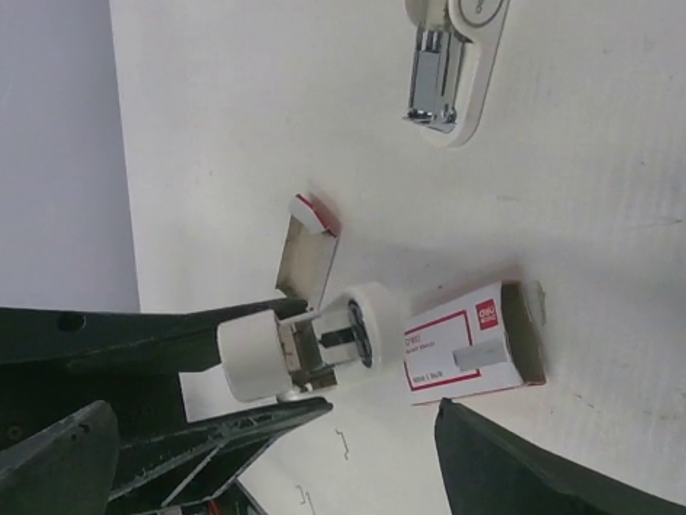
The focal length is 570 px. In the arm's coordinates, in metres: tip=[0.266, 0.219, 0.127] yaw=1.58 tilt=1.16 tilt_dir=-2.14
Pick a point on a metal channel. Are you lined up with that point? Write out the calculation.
Metal channel: pixel (327, 341)
Where the gripper would land, going straight down: (561, 343)
Offset right in the image ≈ -0.010 m
Offset up in the image ≈ 0.013 m
Image right, in the arm's axes = (cos(yaw), sin(yaw)) = (cos(1.58), sin(1.58)) = (-0.009, 1.000)
Image up, in the arm's axes = (-sin(yaw), cos(yaw)) = (-1.000, -0.009)
Move = offset right · image right + offset up · image up = -0.010 · (-0.009, 1.000) + 0.013 · (-1.000, -0.009) = (-0.013, -0.010) m
New position = tip + move = (0.266, 0.219) + (-0.013, -0.010) = (0.253, 0.209) m
Distance to move = √((-0.013)² + (-0.010)²) = 0.016 m
Lined up (within 0.02 m)? 0.016 < 0.02, so yes
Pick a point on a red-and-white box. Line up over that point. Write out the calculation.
Red-and-white box: pixel (468, 345)
Where the gripper would land, going straight down: (561, 343)
Offset right in the image ≈ -0.030 m
Offset up in the image ≈ -0.009 m
Image right, in the arm's axes = (cos(yaw), sin(yaw)) = (cos(1.58), sin(1.58)) = (-0.009, 1.000)
Image up, in the arm's axes = (-sin(yaw), cos(yaw)) = (-1.000, -0.009)
Move = offset right · image right + offset up · image up = -0.030 · (-0.009, 1.000) + (-0.009) · (-1.000, -0.009) = (0.009, -0.030) m
New position = tip + move = (0.266, 0.219) + (0.009, -0.030) = (0.275, 0.189) m
Distance to move = √(0.009² + (-0.030)²) = 0.031 m
Lined up before the move (within 0.02 m)? 0.031 ≥ 0.02, so no
